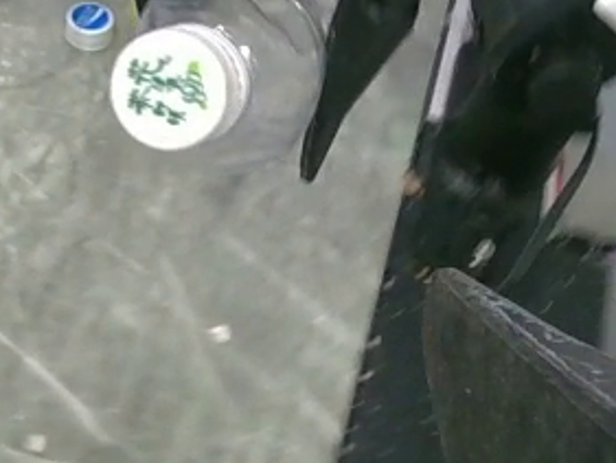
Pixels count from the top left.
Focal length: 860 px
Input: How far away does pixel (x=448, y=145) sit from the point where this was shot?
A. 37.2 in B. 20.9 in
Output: B. 20.9 in
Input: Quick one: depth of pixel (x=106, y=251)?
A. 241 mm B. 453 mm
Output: B. 453 mm
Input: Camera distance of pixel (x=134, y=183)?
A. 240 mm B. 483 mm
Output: B. 483 mm
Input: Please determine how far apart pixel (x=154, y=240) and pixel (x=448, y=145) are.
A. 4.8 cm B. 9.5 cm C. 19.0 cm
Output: C. 19.0 cm
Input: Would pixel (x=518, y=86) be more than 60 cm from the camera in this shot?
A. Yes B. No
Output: B. No
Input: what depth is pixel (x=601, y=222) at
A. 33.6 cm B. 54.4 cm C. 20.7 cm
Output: B. 54.4 cm
